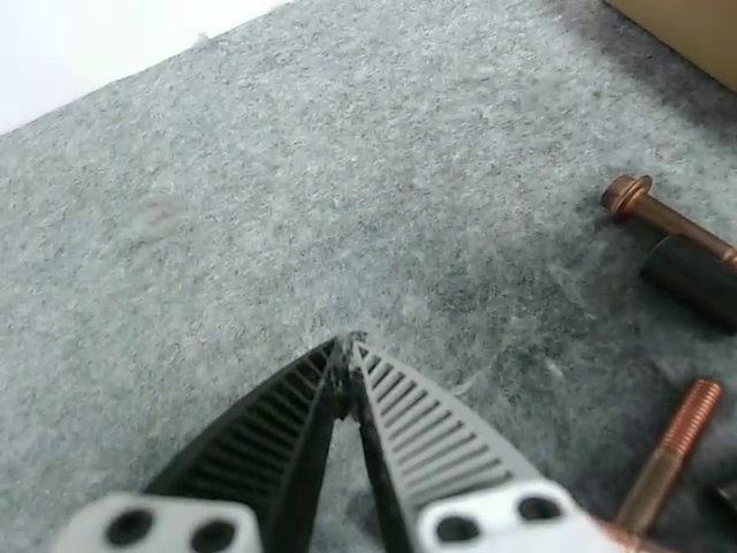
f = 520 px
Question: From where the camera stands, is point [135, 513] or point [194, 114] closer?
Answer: Point [135, 513].

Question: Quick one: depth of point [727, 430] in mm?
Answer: ~152 millimeters.

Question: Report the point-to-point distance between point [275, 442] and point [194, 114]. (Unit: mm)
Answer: ~287 millimeters.

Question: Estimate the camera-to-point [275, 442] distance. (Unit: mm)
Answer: ~97 millimeters.

